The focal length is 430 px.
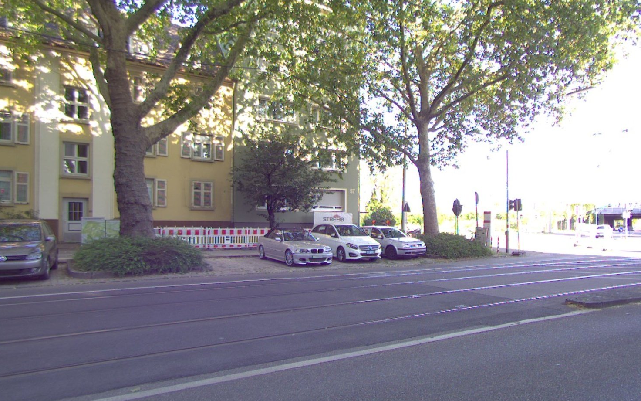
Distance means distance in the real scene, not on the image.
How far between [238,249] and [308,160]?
40.5ft

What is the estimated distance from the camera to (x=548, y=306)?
706 cm

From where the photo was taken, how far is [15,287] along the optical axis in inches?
388

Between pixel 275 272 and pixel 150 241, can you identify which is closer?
pixel 275 272

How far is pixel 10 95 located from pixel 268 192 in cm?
1379

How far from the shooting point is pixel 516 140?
23067mm

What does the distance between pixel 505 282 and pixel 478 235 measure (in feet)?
39.3

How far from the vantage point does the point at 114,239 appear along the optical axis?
1375 centimetres

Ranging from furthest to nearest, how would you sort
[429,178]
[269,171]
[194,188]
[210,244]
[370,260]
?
[194,188], [269,171], [429,178], [210,244], [370,260]

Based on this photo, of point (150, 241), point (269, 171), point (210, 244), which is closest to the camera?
point (150, 241)

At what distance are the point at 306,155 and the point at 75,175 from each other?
46.7 ft

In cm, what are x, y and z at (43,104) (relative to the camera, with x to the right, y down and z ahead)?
(-1441, -478, 2327)

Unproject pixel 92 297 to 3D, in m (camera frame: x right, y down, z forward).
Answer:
(-4.21, 1.73, 8.07)

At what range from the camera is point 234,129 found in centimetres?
2817

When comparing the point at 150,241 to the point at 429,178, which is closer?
the point at 150,241

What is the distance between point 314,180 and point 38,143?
14.7m

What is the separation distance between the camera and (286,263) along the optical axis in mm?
15889

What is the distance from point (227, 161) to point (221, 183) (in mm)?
1472

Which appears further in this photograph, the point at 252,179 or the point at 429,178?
the point at 252,179

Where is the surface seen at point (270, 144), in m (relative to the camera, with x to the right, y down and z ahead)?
(-2.99, -3.24, 26.06)

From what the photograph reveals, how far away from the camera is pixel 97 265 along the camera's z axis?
12.6 meters

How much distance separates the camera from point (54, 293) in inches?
330

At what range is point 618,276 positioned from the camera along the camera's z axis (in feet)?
36.9
